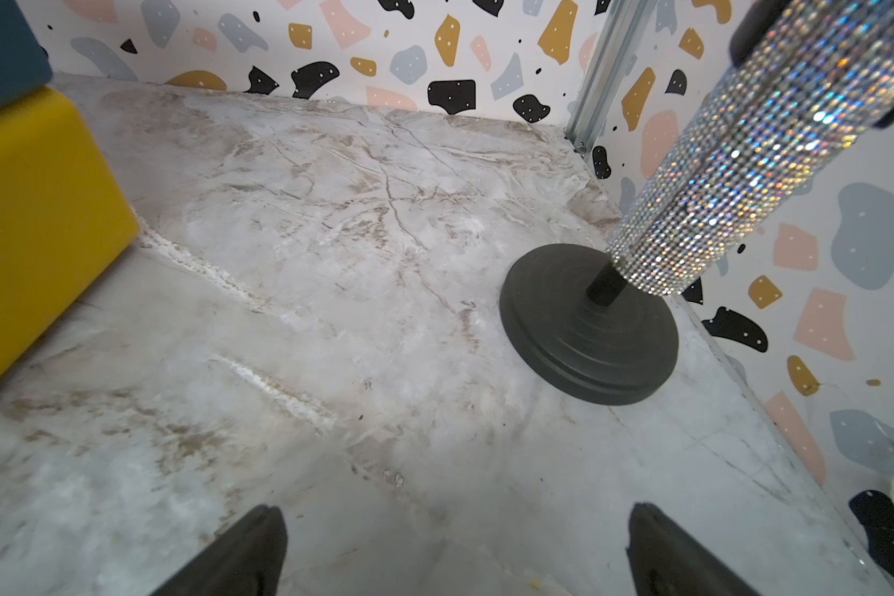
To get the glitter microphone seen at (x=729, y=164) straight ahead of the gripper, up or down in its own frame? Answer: up
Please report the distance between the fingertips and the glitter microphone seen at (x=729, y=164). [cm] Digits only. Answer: 12.3
